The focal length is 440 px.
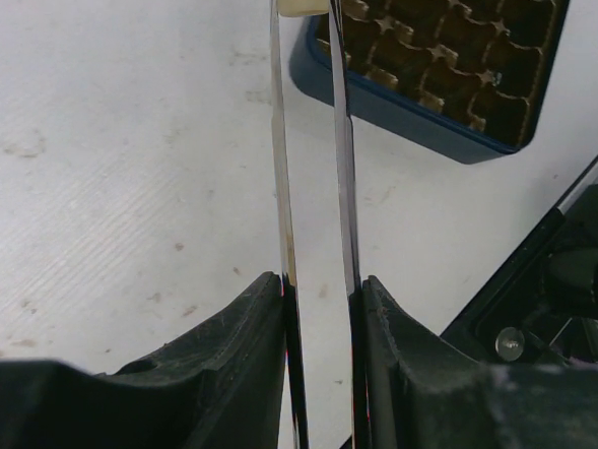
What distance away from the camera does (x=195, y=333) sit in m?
0.10

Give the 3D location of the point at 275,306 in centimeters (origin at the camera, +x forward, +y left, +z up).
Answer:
(11.5, 0.6, -2.1)

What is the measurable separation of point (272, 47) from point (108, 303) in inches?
8.30

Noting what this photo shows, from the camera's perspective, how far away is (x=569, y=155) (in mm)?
395

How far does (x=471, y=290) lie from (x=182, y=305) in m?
0.23

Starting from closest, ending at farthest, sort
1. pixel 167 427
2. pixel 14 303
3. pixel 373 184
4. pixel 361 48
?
pixel 167 427 < pixel 14 303 < pixel 361 48 < pixel 373 184

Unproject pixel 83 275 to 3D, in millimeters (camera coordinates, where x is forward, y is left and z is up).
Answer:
(295, 138, -33)

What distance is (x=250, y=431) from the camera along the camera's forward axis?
8.3cm

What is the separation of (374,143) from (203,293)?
0.17m

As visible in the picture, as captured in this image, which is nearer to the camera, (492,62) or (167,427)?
(167,427)

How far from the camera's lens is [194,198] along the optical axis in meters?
0.31

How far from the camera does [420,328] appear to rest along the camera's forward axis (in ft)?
0.30

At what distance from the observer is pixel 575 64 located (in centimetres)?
40.0

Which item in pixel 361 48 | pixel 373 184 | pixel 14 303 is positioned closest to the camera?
pixel 14 303

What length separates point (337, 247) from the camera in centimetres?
33.7

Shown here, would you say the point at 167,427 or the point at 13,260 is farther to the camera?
the point at 13,260

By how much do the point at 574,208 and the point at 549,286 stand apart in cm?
8.3

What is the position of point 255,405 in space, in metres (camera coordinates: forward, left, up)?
(0.087, 0.008, -0.036)

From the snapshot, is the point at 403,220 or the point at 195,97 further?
the point at 403,220

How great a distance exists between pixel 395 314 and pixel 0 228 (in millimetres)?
276

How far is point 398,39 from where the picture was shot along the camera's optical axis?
31.0 cm

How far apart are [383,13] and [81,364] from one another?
31.8 centimetres

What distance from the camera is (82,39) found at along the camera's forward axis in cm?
29.9
